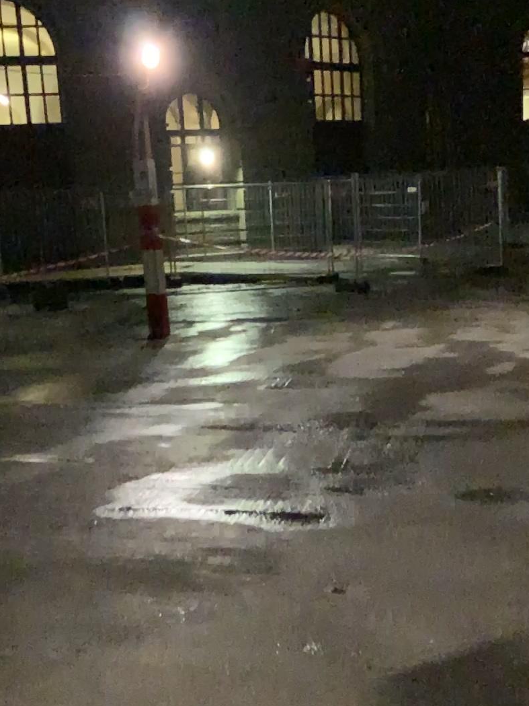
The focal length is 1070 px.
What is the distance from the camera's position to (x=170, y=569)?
3903 millimetres

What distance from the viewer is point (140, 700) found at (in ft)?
9.23

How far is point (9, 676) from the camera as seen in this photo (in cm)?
304

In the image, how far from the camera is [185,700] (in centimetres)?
279

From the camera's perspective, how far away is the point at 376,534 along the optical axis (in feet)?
13.8

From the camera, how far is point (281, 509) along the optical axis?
4.66 metres

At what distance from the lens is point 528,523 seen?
422 cm

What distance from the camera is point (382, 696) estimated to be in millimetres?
2740

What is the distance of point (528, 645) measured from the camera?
9.87 feet
